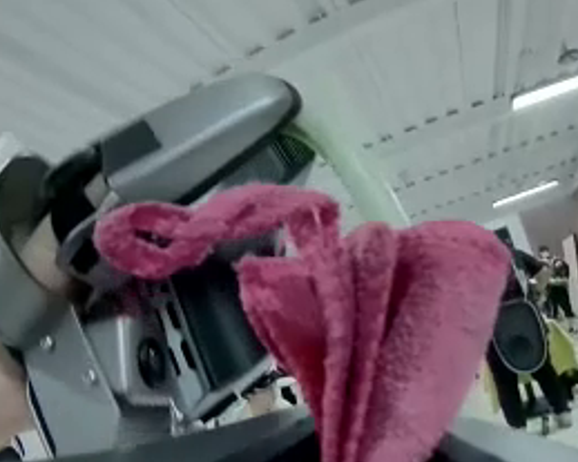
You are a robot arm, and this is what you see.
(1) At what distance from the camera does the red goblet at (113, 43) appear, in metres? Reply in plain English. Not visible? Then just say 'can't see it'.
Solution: can't see it
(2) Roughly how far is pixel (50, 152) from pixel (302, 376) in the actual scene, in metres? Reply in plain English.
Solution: About 3.37 meters, straight-line.
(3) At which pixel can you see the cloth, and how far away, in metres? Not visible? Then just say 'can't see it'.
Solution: (373, 340), 0.08 meters
